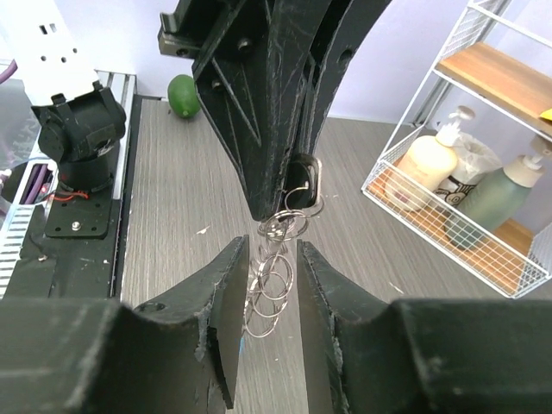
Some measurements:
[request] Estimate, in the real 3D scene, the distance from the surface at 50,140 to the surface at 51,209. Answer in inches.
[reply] 4.0
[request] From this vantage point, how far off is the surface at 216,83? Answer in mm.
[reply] 169
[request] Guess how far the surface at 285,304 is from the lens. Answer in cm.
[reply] 42.3
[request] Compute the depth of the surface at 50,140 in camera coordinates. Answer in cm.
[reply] 37.5
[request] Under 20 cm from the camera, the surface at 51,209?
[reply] No.
